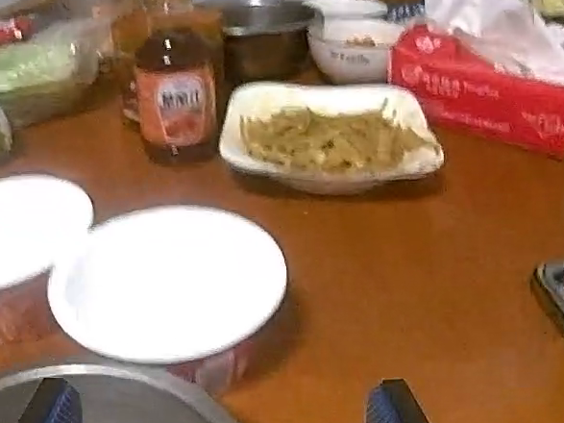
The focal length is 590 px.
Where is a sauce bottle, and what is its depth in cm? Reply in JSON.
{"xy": [173, 65], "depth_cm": 42.4}
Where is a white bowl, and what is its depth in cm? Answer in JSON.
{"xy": [349, 48], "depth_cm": 54.4}
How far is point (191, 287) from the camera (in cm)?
30.4
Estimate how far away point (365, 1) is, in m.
0.699
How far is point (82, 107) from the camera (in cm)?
58.4
